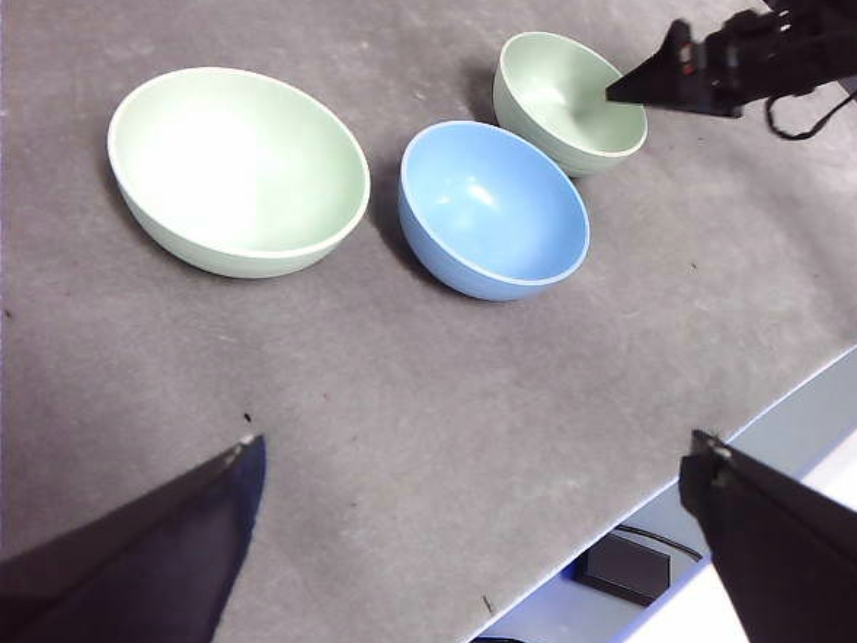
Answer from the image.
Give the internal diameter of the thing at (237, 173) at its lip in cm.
13.0

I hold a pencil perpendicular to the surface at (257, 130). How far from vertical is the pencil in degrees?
55

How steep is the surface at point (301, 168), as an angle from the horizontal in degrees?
50

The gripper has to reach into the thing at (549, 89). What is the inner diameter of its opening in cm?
12.6

